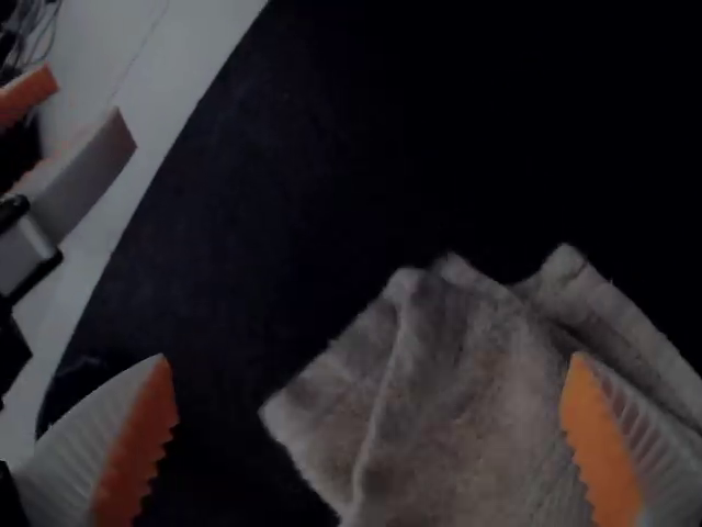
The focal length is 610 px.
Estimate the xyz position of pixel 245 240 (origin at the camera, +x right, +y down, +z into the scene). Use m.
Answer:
(-0.060, -0.018, 0.318)

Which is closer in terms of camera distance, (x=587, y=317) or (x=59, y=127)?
(x=587, y=317)

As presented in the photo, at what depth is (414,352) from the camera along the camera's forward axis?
0.189m

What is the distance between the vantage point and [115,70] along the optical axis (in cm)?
53.3

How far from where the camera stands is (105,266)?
0.438 meters

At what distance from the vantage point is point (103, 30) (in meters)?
0.606

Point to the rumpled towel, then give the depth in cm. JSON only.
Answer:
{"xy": [462, 407], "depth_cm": 18.6}

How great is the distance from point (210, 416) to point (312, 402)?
11.9 cm

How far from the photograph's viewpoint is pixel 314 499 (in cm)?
25.2

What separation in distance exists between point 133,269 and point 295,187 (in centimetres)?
15.7

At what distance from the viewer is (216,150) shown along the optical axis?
0.356 metres

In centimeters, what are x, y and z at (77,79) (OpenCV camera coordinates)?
(-33.7, -23.4, 61.6)

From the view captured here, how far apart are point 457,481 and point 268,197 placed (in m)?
0.187

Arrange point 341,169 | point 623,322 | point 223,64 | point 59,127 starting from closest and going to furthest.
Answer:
point 623,322
point 341,169
point 223,64
point 59,127

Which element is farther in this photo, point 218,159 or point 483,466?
point 218,159

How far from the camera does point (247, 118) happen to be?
0.343 metres

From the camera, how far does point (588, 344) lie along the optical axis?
174 millimetres

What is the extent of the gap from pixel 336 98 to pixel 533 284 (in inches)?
6.32
